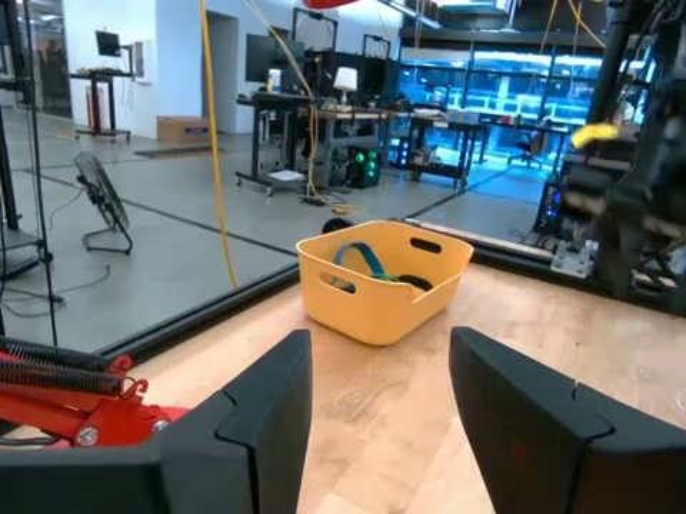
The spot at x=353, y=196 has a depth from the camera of 4.52 m.
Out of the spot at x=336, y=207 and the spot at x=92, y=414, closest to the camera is the spot at x=92, y=414.
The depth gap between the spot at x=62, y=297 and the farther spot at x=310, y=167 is 2.48 m.
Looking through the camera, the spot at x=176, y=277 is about 2.54 m away.
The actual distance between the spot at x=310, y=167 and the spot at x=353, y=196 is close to 0.55 m.
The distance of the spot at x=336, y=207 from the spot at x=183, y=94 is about 3.05 m.
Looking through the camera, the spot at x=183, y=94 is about 5.83 m away.
